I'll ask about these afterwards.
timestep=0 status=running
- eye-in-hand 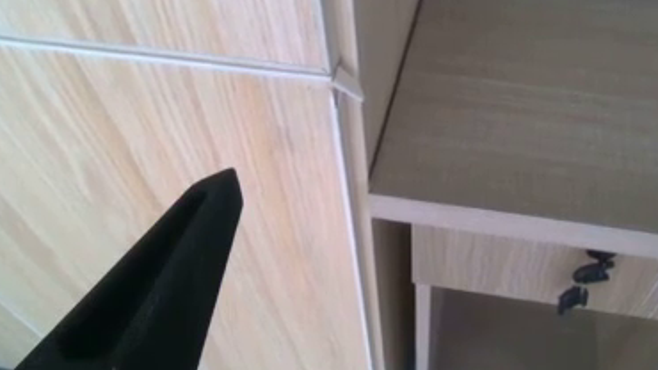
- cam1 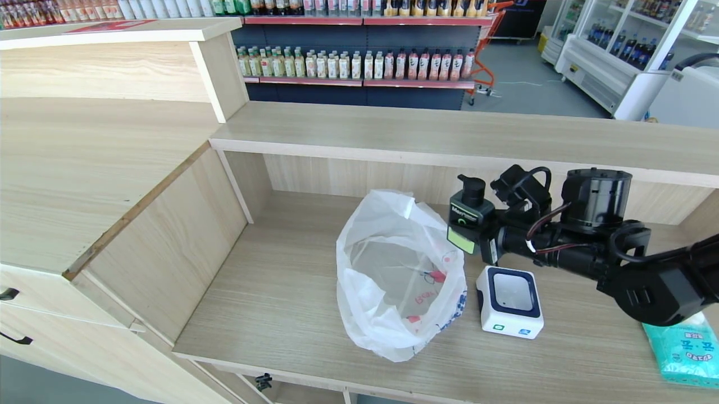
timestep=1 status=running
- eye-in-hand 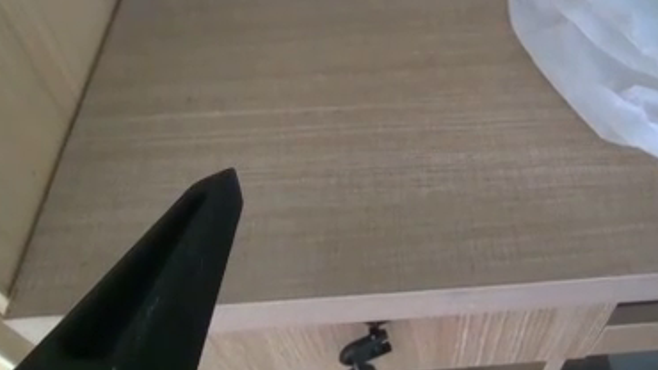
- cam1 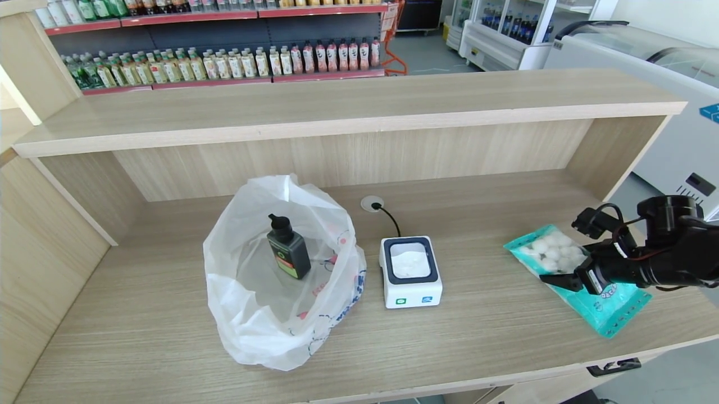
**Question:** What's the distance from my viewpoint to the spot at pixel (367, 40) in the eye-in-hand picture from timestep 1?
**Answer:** 38.1 centimetres

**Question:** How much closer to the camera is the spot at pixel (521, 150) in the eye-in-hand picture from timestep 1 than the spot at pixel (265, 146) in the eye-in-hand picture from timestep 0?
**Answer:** 5.4 centimetres

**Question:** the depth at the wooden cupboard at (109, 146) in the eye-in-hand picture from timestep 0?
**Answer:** 40.5 centimetres

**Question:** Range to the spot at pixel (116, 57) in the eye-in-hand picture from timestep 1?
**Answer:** 39.3 centimetres

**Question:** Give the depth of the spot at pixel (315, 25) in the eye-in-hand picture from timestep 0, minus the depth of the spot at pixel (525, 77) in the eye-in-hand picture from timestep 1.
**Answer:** -6.1 centimetres

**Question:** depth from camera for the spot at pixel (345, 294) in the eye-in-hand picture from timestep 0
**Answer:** 49.5 centimetres

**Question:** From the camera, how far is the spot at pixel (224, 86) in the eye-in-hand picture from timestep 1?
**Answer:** 36.6 centimetres

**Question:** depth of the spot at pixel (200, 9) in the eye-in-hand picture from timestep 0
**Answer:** 29.3 centimetres

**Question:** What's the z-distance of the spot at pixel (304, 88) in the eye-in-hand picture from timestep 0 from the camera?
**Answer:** 32.0 centimetres

